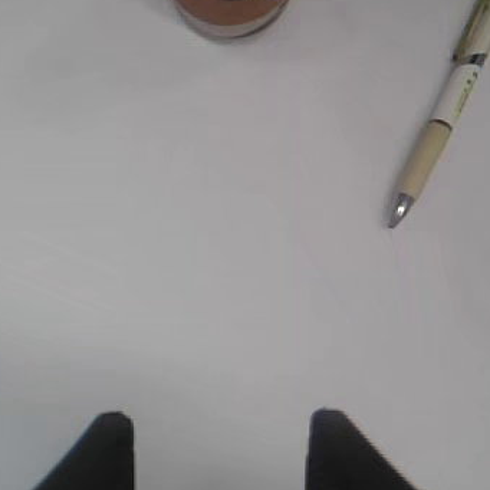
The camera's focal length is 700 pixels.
Move the end effector until it points at the beige pen at (x=487, y=20) — how far in each direction, sideways and vertical? Round it. Reply in plain English. Lining up the fingers on the beige pen at (x=487, y=20) means moving them 13 cm to the right and 6 cm up.
I need the approach-axis distance from the fingertips to the beige pen at (x=487, y=20). Round it. Reply in plain English. Only counting the approach direction, the beige pen at (x=487, y=20) is forward of the fingertip plane by 26 cm.
